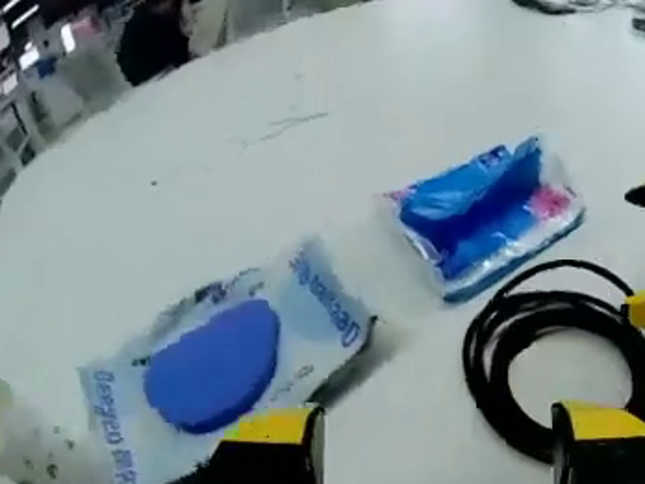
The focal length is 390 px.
Taking depth into account, what's the distance between the wipes packet at (x=221, y=364) and the blue packet at (x=490, y=212)?
a) 41 cm
b) 21 cm
c) 29 cm
Answer:
b
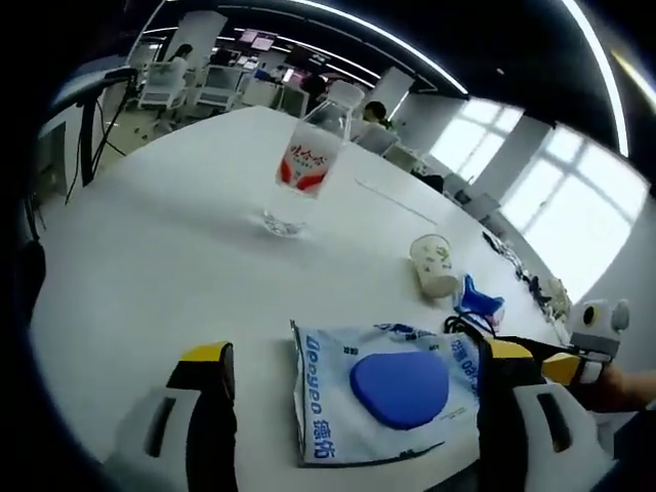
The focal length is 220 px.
Taking depth into account, what's the distance between the white packet at (x=379, y=395) and the blue pouch at (x=479, y=301)?
a) 30 cm
b) 16 cm
Answer:
a
